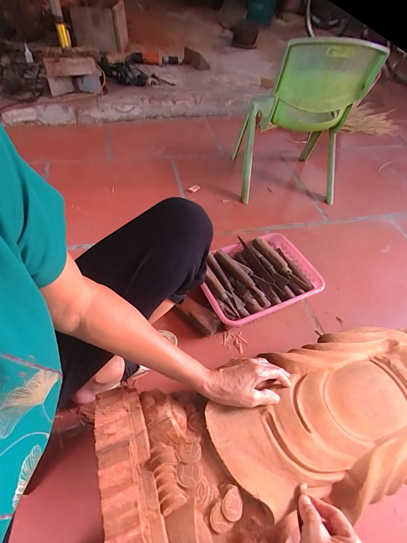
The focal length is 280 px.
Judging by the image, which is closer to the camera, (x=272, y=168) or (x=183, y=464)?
(x=183, y=464)

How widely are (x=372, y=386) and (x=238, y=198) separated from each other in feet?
2.585

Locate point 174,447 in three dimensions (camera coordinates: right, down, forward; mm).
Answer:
(-41, 245, 389)

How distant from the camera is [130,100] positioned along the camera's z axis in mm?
1283

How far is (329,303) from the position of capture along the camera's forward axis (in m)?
0.807

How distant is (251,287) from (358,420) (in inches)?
14.25

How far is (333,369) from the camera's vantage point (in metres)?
0.509

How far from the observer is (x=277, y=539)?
36.3cm

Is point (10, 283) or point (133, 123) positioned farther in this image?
point (133, 123)

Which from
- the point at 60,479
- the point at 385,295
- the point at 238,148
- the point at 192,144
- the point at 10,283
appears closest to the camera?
the point at 10,283

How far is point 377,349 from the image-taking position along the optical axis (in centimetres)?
55.3

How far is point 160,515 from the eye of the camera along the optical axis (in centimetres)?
33.9

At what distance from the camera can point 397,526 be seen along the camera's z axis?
49.7 cm

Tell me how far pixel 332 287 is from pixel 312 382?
43.0 centimetres

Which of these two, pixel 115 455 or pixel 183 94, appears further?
pixel 183 94

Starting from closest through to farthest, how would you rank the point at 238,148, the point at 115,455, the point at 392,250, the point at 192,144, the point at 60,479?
the point at 115,455
the point at 60,479
the point at 392,250
the point at 238,148
the point at 192,144

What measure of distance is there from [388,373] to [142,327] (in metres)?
0.450

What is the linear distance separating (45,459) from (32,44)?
2.143 metres

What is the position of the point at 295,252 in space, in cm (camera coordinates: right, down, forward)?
(26.9, -5.5, 81.4)

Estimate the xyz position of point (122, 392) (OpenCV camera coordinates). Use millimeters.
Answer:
(-129, 194, 447)

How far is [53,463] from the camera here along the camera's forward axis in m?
0.528

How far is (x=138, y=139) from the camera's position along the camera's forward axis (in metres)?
1.309

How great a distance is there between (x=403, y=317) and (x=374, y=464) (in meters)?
0.523
